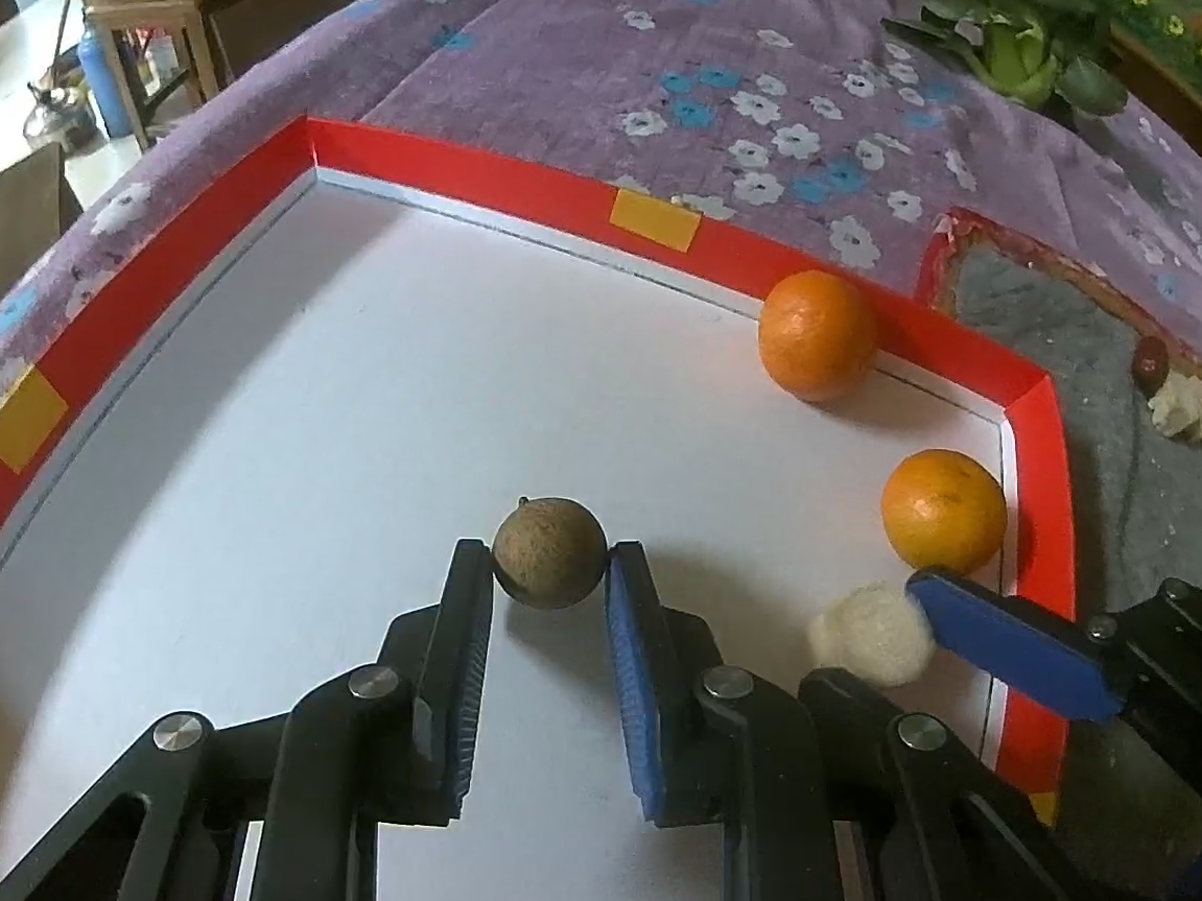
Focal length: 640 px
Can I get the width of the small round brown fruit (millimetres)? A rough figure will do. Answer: 21
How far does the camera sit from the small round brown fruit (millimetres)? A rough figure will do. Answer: 111
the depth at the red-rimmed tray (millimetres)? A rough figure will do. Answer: 186
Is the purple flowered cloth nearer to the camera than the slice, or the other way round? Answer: slice
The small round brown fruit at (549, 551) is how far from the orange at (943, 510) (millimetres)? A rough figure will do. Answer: 92
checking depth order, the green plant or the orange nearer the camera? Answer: orange
